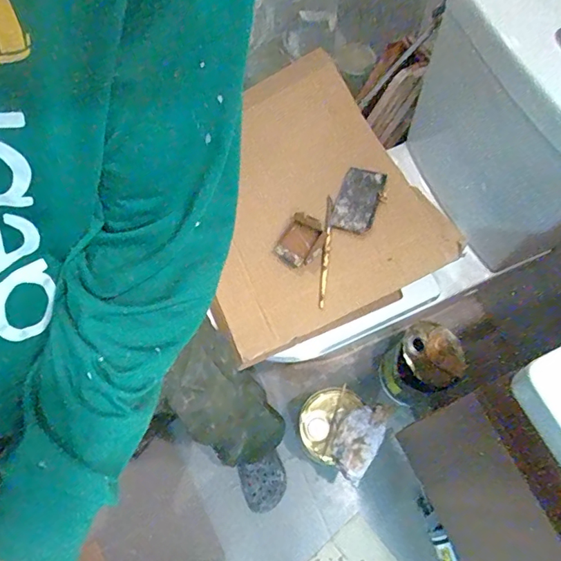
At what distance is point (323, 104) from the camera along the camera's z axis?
0.92 metres

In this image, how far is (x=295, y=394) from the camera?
122.2 cm

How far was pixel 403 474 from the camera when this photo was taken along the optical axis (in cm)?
114.0

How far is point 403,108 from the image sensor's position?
983 mm

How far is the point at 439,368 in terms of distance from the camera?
104.7 cm

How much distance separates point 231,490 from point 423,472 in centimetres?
45.1

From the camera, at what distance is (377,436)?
3.235 ft

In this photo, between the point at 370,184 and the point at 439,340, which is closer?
the point at 370,184

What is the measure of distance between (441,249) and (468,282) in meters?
0.23

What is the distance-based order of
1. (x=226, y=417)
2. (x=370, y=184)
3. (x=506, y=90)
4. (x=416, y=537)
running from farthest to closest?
(x=416, y=537) > (x=370, y=184) > (x=226, y=417) > (x=506, y=90)

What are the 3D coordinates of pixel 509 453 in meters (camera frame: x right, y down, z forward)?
(0.457, 0.346, 0.966)

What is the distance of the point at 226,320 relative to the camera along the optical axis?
0.84 meters

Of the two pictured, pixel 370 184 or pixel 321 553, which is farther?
pixel 321 553

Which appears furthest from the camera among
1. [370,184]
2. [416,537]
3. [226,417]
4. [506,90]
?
[416,537]

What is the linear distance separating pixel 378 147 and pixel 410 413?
652mm

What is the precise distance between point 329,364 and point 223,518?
0.44 metres

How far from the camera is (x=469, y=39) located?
0.72 meters

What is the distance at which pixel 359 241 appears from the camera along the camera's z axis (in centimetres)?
85.1

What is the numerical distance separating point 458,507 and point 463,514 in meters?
0.02

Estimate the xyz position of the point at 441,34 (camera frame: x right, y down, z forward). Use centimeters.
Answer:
(26.8, -41.1, 81.6)

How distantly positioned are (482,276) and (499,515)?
0.49m

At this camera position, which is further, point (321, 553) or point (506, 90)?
point (321, 553)

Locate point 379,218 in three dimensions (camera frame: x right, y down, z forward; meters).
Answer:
(0.171, -0.107, 0.840)
